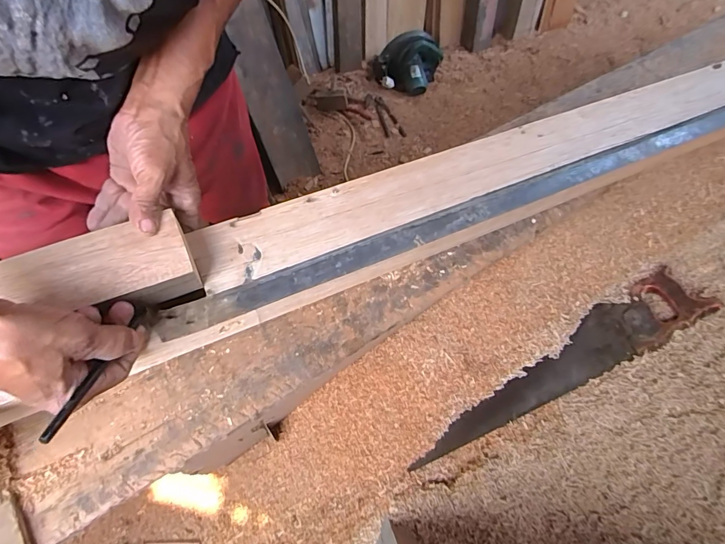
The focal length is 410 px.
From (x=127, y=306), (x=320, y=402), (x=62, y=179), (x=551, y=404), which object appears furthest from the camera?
(x=320, y=402)

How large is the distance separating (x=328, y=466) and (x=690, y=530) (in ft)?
1.64

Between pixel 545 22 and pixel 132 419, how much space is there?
6.882 ft

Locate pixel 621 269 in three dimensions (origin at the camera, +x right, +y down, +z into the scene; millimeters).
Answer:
(462, -5, 726)

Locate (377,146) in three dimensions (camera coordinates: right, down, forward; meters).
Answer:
(0.050, -0.433, 1.397)

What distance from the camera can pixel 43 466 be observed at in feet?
1.24

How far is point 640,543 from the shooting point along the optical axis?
18.81 inches

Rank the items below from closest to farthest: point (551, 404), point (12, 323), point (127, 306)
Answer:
point (12, 323) → point (127, 306) → point (551, 404)

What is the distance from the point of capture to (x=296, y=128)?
118.8 centimetres

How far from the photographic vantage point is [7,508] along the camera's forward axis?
35.6 cm

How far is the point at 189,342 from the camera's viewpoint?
0.41 metres

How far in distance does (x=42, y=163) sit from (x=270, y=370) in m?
0.34

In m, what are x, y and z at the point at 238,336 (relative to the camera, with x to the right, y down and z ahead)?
(-0.139, 0.071, 0.455)

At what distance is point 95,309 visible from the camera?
348mm

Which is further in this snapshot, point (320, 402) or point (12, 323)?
point (320, 402)

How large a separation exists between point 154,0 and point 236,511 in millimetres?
787

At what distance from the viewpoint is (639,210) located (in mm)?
713

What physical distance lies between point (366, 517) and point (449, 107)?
1349 mm

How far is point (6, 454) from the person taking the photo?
0.38 meters

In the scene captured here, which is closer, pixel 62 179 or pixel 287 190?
pixel 62 179

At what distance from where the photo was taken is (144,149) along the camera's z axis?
0.36 metres

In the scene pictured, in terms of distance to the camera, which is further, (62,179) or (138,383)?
(62,179)

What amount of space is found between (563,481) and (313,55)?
1618 mm
